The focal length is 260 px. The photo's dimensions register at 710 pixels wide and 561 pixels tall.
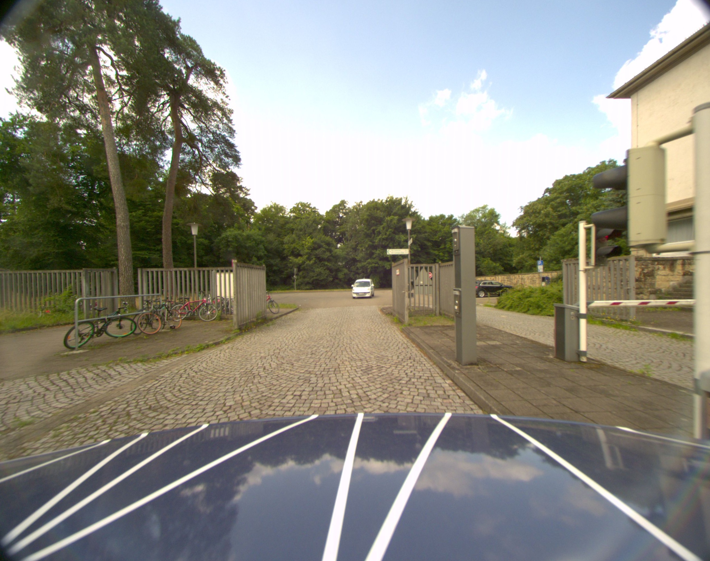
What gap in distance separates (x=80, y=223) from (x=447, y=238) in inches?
2360

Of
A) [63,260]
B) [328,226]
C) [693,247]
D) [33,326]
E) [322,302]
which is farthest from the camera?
[328,226]

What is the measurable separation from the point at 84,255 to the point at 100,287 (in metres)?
30.7

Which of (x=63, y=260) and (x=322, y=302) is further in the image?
(x=63, y=260)

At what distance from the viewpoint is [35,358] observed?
18.8 feet

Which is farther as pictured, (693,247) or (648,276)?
(648,276)

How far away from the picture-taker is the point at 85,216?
98.2 ft

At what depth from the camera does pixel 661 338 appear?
7053mm

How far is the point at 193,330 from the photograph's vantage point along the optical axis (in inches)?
359

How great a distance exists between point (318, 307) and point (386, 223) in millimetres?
32998

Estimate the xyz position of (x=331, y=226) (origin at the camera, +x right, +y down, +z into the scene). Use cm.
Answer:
(-643, -1471, 7065)

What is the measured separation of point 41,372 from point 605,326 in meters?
15.1

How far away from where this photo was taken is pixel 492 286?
23525mm

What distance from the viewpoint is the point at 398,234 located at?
4819 cm

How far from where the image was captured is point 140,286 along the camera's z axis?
1077 centimetres

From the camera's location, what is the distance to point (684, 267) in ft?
4.41

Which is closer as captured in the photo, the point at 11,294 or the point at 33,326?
the point at 33,326

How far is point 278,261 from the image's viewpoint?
168ft

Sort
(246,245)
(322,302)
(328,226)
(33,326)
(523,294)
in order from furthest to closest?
(328,226), (246,245), (322,302), (523,294), (33,326)

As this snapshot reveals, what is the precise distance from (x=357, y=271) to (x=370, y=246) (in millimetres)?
6647

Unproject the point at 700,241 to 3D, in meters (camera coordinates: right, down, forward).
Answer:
(1.74, -0.19, 1.26)

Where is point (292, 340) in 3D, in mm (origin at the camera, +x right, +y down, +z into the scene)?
(-1862, 1773, 7712)

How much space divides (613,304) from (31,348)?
19340 mm
